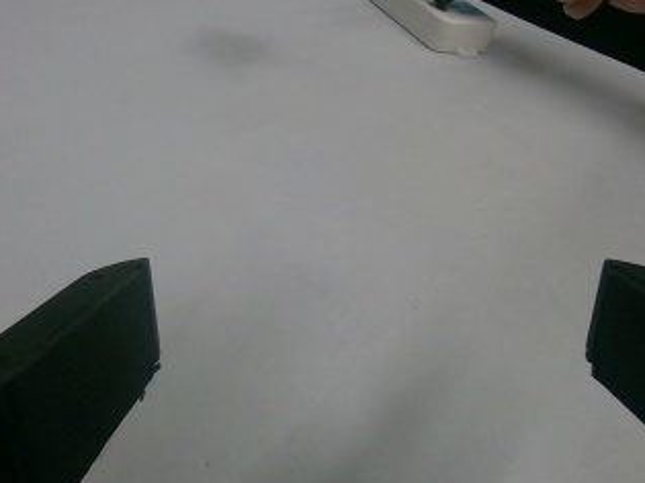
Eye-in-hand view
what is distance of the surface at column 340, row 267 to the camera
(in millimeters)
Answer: 202 mm
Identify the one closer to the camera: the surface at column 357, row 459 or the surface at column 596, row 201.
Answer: The surface at column 357, row 459
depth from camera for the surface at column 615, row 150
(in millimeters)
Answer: 337 mm
